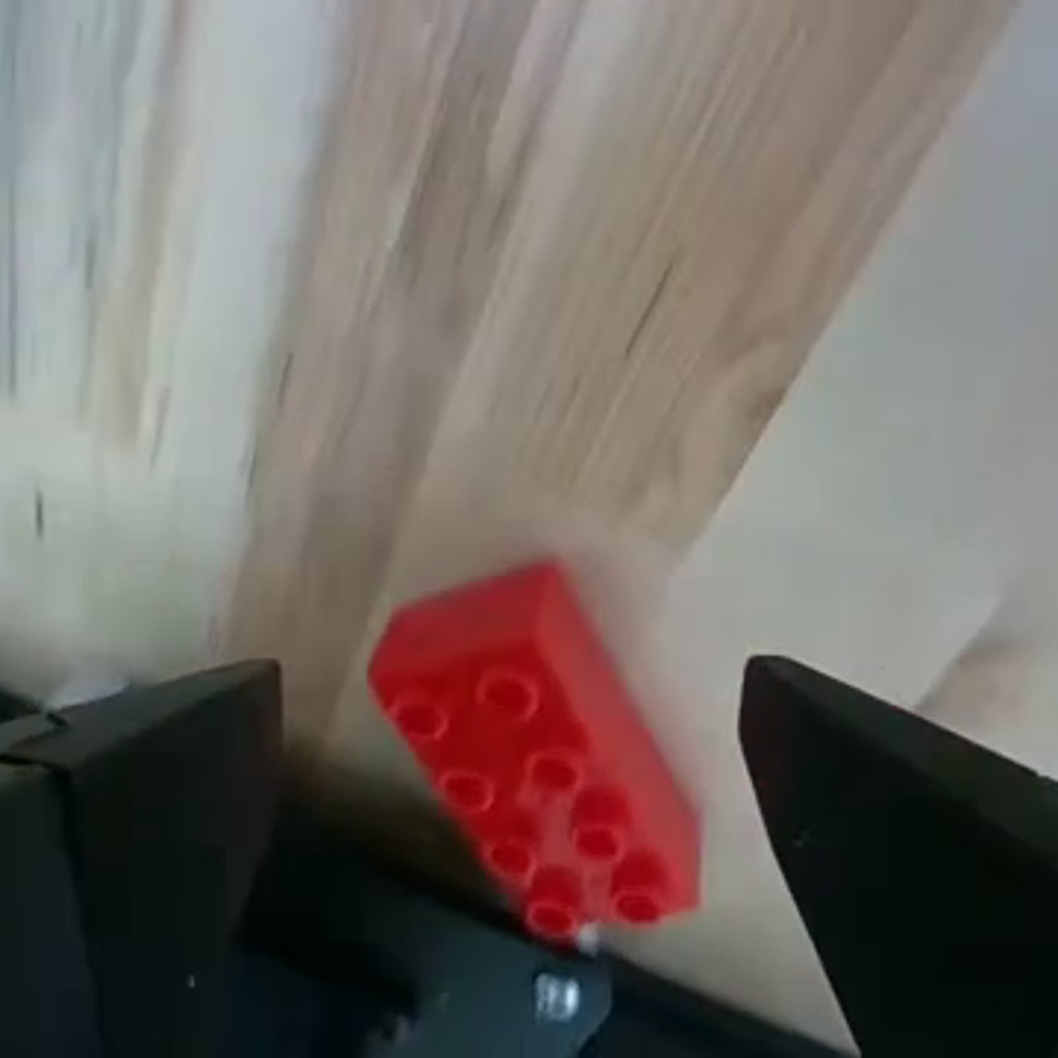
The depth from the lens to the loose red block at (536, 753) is 5.7 in.
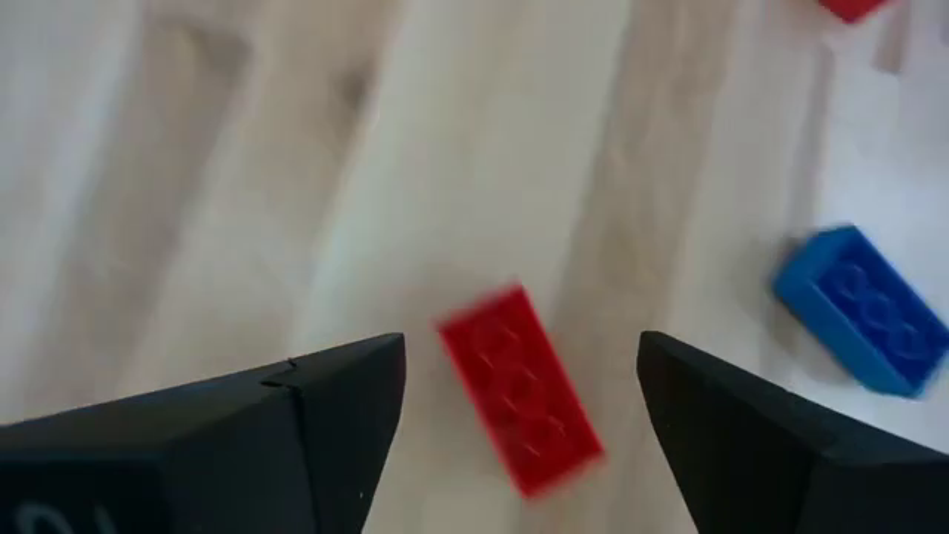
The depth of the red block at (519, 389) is 6.1 in.
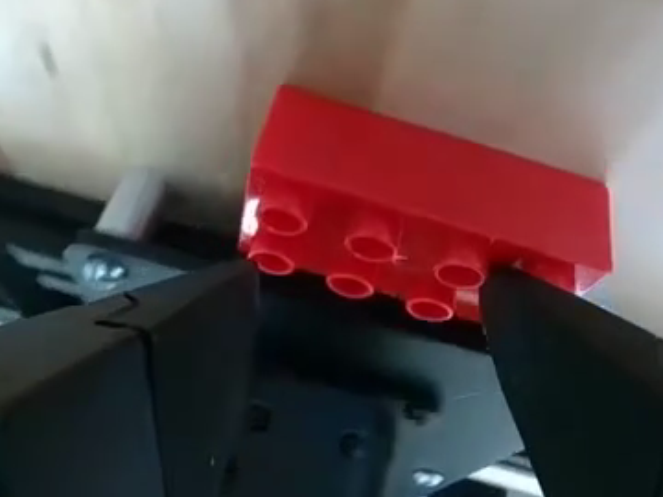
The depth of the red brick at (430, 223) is 3.8 in.
